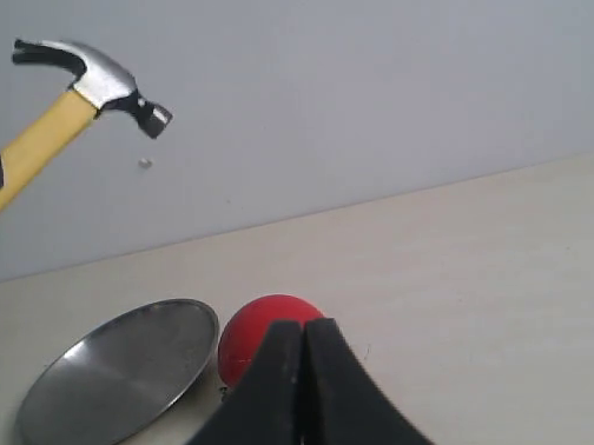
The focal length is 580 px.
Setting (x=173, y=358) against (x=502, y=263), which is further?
(x=173, y=358)

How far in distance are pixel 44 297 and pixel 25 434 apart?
0.325 metres

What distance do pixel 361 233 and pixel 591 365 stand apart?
0.983 ft

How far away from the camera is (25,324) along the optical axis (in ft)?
2.482

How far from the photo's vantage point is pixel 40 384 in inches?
22.99

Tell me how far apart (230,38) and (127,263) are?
0.355m

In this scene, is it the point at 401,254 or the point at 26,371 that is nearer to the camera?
the point at 401,254

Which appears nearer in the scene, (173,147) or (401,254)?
(401,254)

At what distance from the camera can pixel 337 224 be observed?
2.257ft

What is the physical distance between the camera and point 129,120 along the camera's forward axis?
723 mm

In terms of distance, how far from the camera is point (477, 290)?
491 mm

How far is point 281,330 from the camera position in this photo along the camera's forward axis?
0.362ft

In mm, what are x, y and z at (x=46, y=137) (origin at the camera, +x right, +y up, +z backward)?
(-172, 59, -399)

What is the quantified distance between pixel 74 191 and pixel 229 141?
25.3 cm

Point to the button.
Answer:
(253, 336)

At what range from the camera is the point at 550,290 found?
0.461m

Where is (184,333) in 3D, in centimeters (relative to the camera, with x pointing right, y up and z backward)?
(-11.2, -11.1, -58.4)

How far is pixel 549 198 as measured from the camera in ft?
1.886
